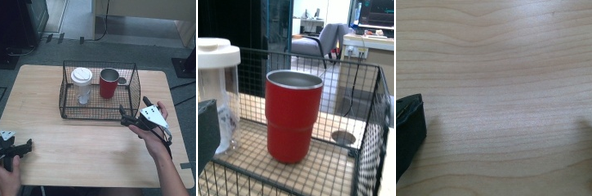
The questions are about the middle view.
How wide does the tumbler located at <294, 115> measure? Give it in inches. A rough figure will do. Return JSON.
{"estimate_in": 3}
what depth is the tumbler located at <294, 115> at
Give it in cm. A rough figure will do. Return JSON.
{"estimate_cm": 25}
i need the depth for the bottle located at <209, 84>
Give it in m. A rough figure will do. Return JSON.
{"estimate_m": 0.24}
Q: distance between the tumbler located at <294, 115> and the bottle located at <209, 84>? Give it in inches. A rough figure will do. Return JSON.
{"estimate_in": 5}
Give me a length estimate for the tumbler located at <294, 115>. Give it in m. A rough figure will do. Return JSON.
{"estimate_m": 0.15}
